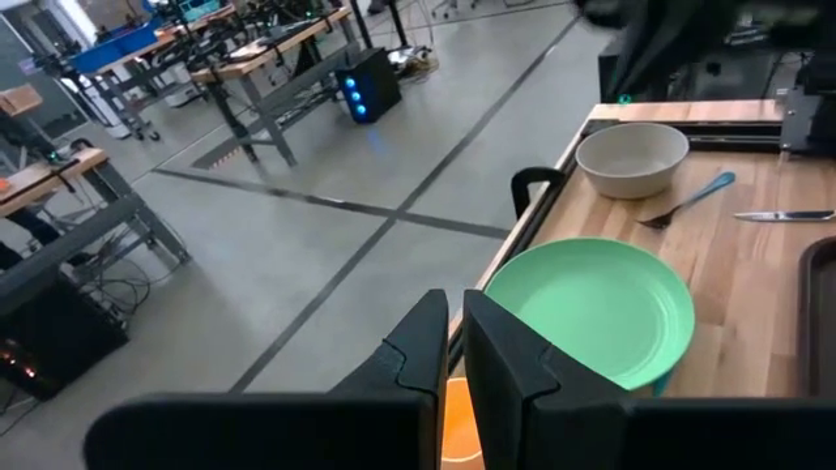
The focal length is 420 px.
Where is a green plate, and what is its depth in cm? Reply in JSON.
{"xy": [591, 289], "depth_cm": 59.7}
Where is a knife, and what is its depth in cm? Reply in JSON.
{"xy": [773, 216], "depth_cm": 59.1}
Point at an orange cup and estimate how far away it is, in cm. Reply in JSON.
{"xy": [460, 444], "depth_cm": 48.2}
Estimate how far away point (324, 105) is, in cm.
439.0
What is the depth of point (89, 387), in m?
2.142
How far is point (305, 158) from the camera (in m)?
3.546
